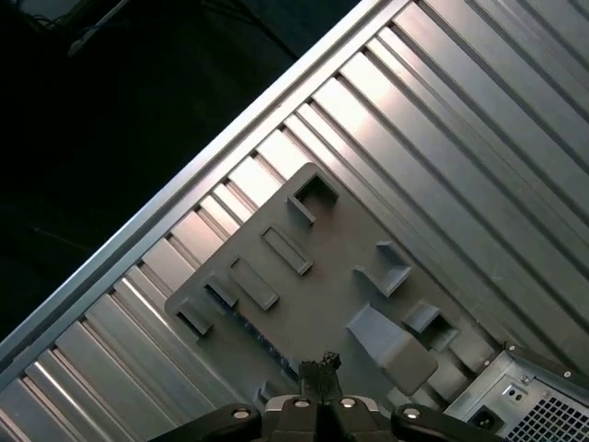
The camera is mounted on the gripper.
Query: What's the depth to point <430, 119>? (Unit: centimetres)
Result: 37.6 centimeters
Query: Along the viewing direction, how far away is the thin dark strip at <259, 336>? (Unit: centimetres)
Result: 35.2 centimeters
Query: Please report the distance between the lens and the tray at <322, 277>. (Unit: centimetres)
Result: 35.9 centimeters
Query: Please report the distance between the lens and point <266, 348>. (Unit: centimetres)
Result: 35.3 centimeters
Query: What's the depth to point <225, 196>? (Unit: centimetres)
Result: 37.0 centimeters
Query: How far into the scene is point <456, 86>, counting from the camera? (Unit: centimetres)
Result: 37.7 centimeters
